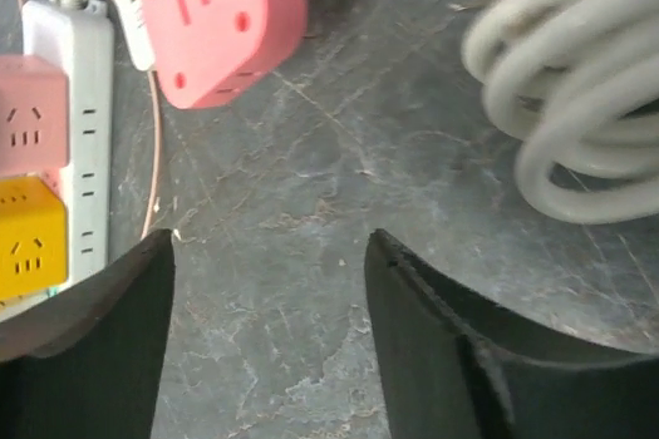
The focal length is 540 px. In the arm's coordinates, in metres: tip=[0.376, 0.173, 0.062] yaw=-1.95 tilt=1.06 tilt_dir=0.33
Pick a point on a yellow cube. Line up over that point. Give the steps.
Yellow cube: pixel (9, 215)
Spot straight below the gripper: (391, 210)
Offset right in the picture ≈ -0.232 m
Offset up in the picture ≈ -0.033 m
Picture right, in the arm's axes = (cos(yaw), sin(yaw)) = (cos(-1.95), sin(-1.95)) = (-0.370, -0.929)
Picture up, in the arm's axes = (-sin(yaw), cos(yaw)) = (0.929, -0.370)
Move = offset right · picture right + offset up · picture up = -0.232 · (-0.370, -0.929) + (-0.033) · (0.929, -0.370) = (0.055, 0.228) m
New position = tip + move = (0.376, 0.173) + (0.055, 0.228) = (0.431, 0.401) m
Length of the move = √(0.055² + 0.228²) = 0.235 m
Lined up before the move (within 0.02 m)? 0.235 ≥ 0.02, so no
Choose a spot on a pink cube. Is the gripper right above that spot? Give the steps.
Pink cube: pixel (13, 85)
Spot straight below the gripper: (391, 210)
Offset right in the picture ≈ -0.206 m
Offset up in the picture ≈ 0.043 m
Picture right, in the arm's axes = (cos(yaw), sin(yaw)) = (cos(-1.95), sin(-1.95)) = (-0.370, -0.929)
Picture up, in the arm's axes = (-sin(yaw), cos(yaw)) = (0.929, -0.370)
Move = offset right · picture right + offset up · picture up = -0.206 · (-0.370, -0.929) + 0.043 · (0.929, -0.370) = (0.116, 0.175) m
New position = tip + move = (0.376, 0.173) + (0.116, 0.175) = (0.492, 0.348) m
Length of the move = √(0.116² + 0.175²) = 0.210 m
Lined up (within 0.02 m)? 0.210 ≥ 0.02, so no
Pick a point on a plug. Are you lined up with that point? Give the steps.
Plug: pixel (224, 6)
Spot straight below the gripper: (391, 210)
Offset right in the picture ≈ -0.027 m
Offset up in the picture ≈ 0.066 m
Picture right, in the arm's axes = (cos(yaw), sin(yaw)) = (cos(-1.95), sin(-1.95)) = (-0.370, -0.929)
Picture up, in the arm's axes = (-sin(yaw), cos(yaw)) = (0.929, -0.370)
Move = offset right · picture right + offset up · picture up = -0.027 · (-0.370, -0.929) + 0.066 · (0.929, -0.370) = (0.071, 0.001) m
New position = tip + move = (0.376, 0.173) + (0.071, 0.001) = (0.447, 0.174) m
Length of the move = √(0.071² + 0.001²) = 0.071 m
Lined up (within 0.02 m)? 0.071 ≥ 0.02, so no
